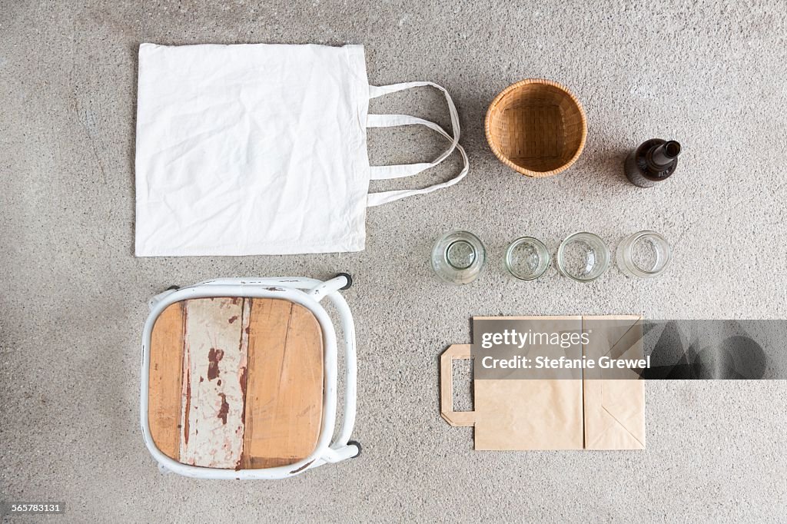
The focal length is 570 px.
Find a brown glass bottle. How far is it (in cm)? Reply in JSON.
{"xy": [652, 162], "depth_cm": 91.7}
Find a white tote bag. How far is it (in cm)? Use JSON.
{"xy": [261, 150], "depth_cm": 96.4}
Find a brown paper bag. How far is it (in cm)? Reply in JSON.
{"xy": [556, 401], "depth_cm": 95.5}
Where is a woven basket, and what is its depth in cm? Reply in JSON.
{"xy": [536, 127], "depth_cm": 95.2}
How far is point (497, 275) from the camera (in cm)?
97.2
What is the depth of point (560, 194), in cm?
98.0
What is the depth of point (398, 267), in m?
0.976
